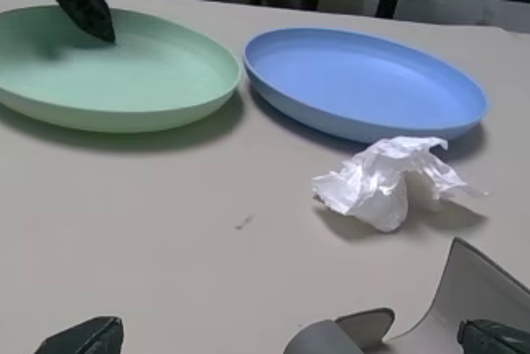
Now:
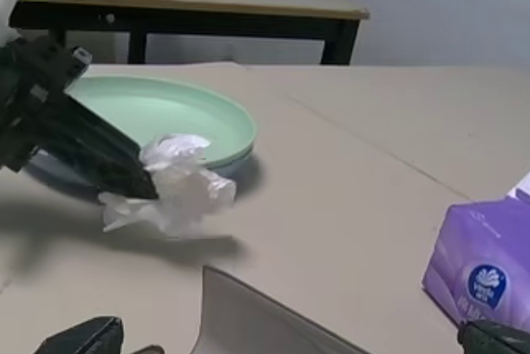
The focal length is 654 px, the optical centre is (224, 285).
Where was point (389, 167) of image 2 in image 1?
out of view
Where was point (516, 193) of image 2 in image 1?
out of view
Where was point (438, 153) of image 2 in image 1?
out of view
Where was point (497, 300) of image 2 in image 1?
out of view
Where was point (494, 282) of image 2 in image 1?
out of view
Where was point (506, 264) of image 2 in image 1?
out of view
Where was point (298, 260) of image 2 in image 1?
out of view
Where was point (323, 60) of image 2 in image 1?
out of view
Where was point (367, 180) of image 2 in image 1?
out of view
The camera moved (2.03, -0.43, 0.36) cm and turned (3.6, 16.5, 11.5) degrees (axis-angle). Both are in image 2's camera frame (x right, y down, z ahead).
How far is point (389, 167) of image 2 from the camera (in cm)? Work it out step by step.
Match in image 1: out of view, so can't triangulate
Depth by eye: about 59.5 cm
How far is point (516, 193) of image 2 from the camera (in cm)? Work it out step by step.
Match in image 1: out of view, so can't triangulate
Depth by eye: about 38.8 cm
